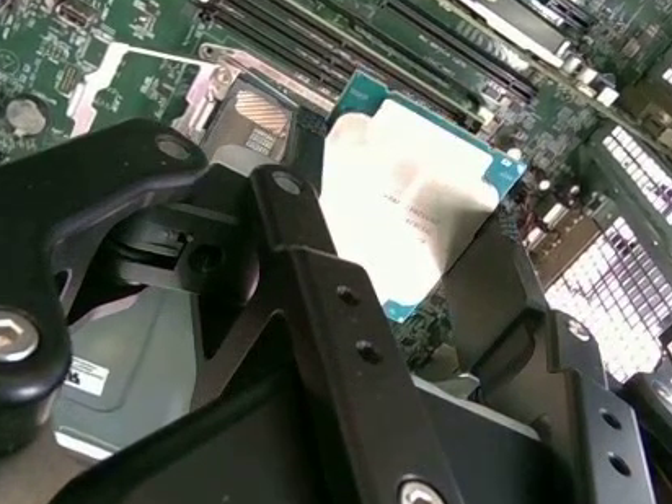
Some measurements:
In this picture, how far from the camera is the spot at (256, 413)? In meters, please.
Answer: 0.073
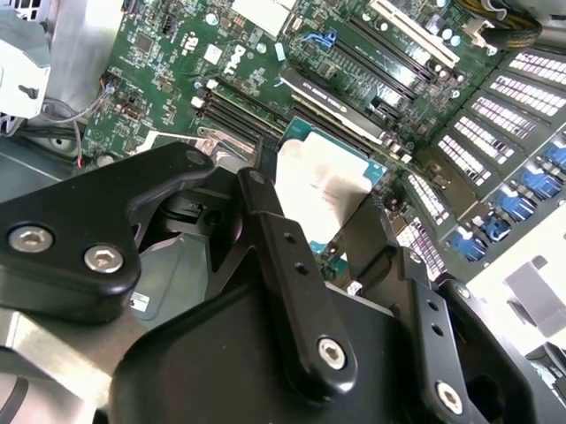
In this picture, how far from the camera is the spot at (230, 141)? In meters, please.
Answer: 0.335
